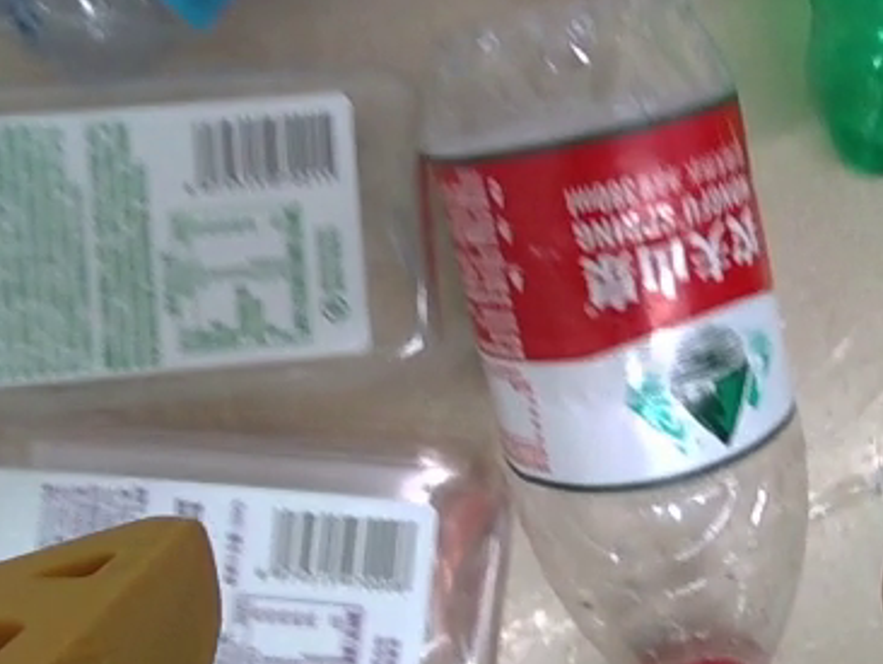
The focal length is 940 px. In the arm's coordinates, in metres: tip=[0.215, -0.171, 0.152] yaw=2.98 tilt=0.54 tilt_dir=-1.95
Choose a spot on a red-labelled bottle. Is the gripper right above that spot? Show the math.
Red-labelled bottle: pixel (618, 334)
Where the gripper would land: (481, 410)
Error right in the image: about 0.023 m
Error up in the image: about 0.017 m
Image right, in the arm's axes = (cos(yaw), sin(yaw)) = (cos(2.98), sin(2.98)) = (-0.987, 0.161)
Image up, in the arm's axes = (-sin(yaw), cos(yaw)) = (-0.161, -0.987)
Move = error right * image right + error up * image up = 0.023 * (-0.987, 0.161) + 0.017 * (-0.161, -0.987) = (-0.025, -0.013) m
Goal = tip + move = (0.215, -0.171) + (-0.025, -0.013) = (0.190, -0.184) m
Distance to move = sqrt((-0.025)^2 + (-0.013)^2) = 0.028 m
Lined up (within 0.02 m)? 0.028 >= 0.02, so no
